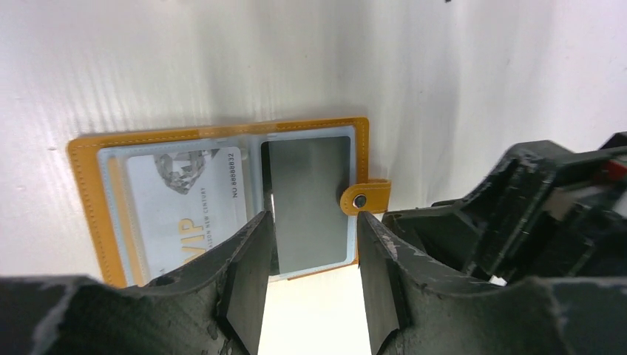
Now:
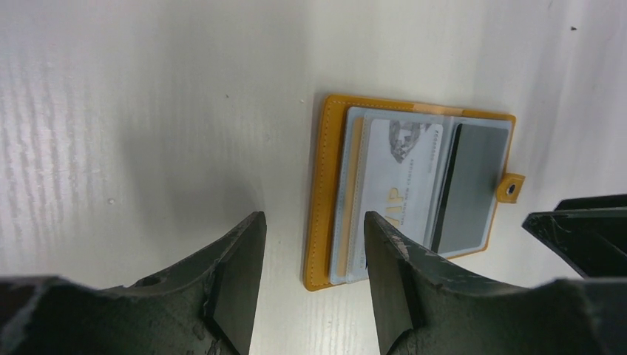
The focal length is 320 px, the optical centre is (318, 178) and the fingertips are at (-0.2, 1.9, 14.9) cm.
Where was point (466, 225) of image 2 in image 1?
[316, 241]
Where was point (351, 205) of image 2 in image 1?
[132, 241]
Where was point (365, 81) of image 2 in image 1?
[130, 114]
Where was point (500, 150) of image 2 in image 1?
[343, 159]
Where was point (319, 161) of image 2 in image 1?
[85, 203]
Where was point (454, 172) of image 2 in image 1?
[274, 192]
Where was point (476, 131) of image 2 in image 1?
[295, 145]
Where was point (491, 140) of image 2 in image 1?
[324, 151]
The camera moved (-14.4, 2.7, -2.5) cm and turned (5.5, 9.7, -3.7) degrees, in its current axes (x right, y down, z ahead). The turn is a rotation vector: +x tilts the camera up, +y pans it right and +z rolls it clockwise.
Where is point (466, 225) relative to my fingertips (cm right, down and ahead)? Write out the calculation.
Same point in image 1: (316, 241)
Lens distortion: small
With the camera's turn undone = (316, 241) rotated by (-5.5, -9.7, 3.7) degrees = (255, 273)
Disparity in x = 255 − 466 = -211 px
Pixels from centre = 255 − 318 = -63 px
Depth = (focal length × move right − pixels from centre × move ahead) ÷ disparity = (320 × (-14.4) − (-63) × (-2.5)) ÷ (-211) = (-4608 − 157.5) ÷ (-211) = -4765.5 ÷ (-211) = 22.6 cm
Right of the camera = (x − centre x) × depth ÷ focal length = (466 − 318) × 22.6 ÷ 320 = 10.5 cm
Down from the camera = (y − centre y) × depth ÷ focal length = (225 − 178) × 22.6 ÷ 320 = 3.3 cm
Offset = (right, down, depth) − fingertips = (10.5, 3.3, 22.6) − (-0.2, 1.9, 14.9) = (10.7, 1.4, 7.7) cm
If I closed now, would that point be between the fingertips? no
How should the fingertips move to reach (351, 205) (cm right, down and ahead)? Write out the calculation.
Same point in image 1: (132, 241)
Lens distortion: small
With the camera's turn undone = (132, 241) rotated by (-5.5, -9.7, 3.7) degrees = (39, 268)
Disparity in x = 39 − 351 = -312 px
Pixels from centre = 39 − 318 = -279 px
Depth = (focal length × move right − pixels from centre × move ahead) ÷ disparity = (320 × (-14.4) − (-279) × (-2.5)) ÷ (-312) = (-4608 − 697.5) ÷ (-312) = -5305.5 ÷ (-312) = 17.0 cm
Right of the camera = (x − centre x) × depth ÷ focal length = (351 − 318) × 17.0 ÷ 320 = 1.8 cm
Down from the camera = (y − centre y) × depth ÷ focal length = (205 − 178) × 17.0 ÷ 320 = 1.4 cm
Offset = (right, down, depth) − fingertips = (1.8, 1.4, 17.0) − (-0.2, 1.9, 14.9) = (2.0, -0.5, 2.1) cm
If I closed now, would that point be between the fingertips? no
